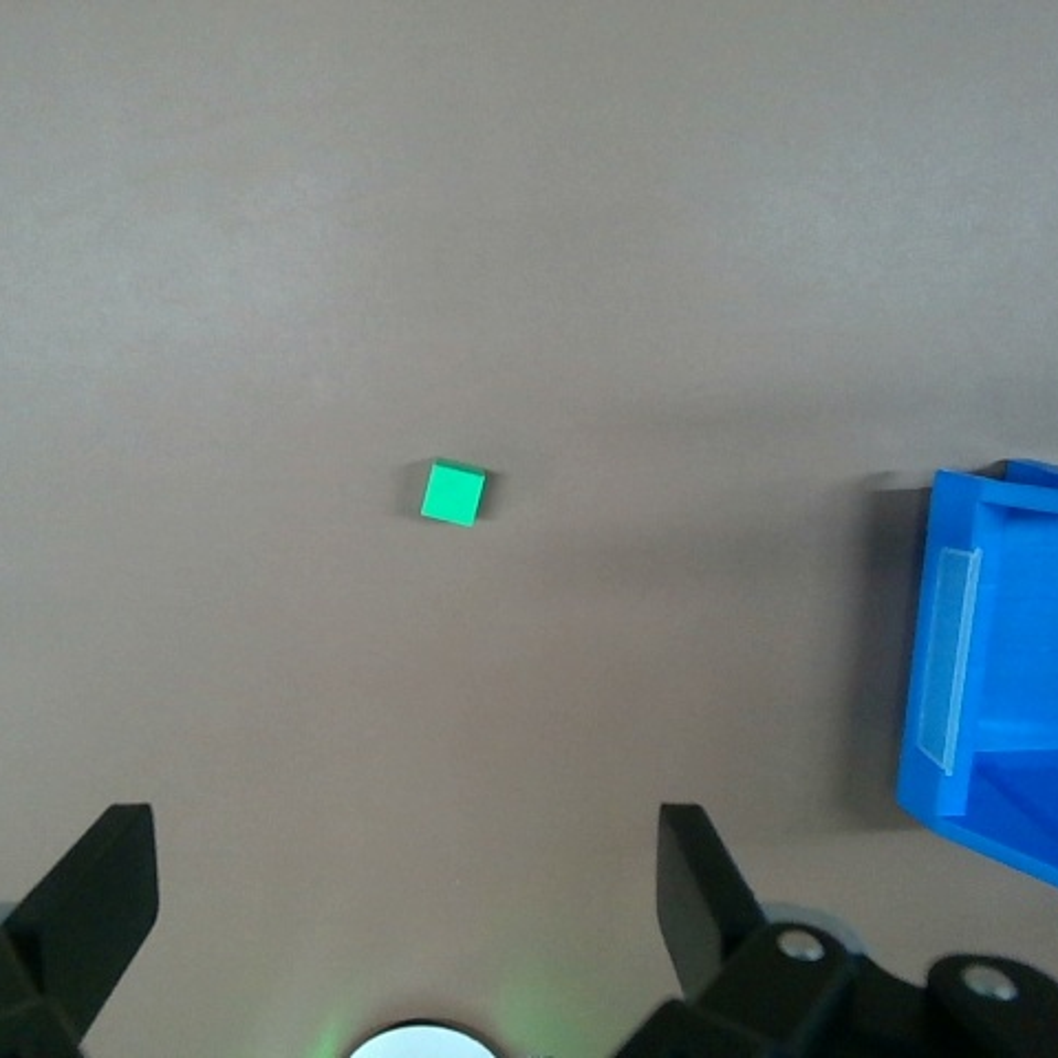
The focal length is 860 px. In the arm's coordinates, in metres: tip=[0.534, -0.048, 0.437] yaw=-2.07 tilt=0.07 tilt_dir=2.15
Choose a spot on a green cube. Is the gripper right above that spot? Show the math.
Green cube: pixel (452, 486)
Going straight down, the gripper lands at: (468, 535)
Gap right in the image ≈ -0.008 m
Gap up in the image ≈ 0.036 m
Image right, in the arm's axes = (cos(yaw), sin(yaw)) = (cos(-2.07), sin(-2.07)) = (-0.479, -0.878)
Image up, in the arm's axes = (-sin(yaw), cos(yaw)) = (0.878, -0.479)
Move = gap right × image right + gap up × image up = -0.008 × (-0.479, -0.878) + 0.036 × (0.878, -0.479) = (0.035, -0.010) m
New position = tip + move = (0.534, -0.048) + (0.035, -0.010) = (0.569, -0.058) m
Distance to move = √(0.035² + (-0.010)²) = 0.036 m
Lined up (within 0.02 m)? 0.036 ≥ 0.02, so no
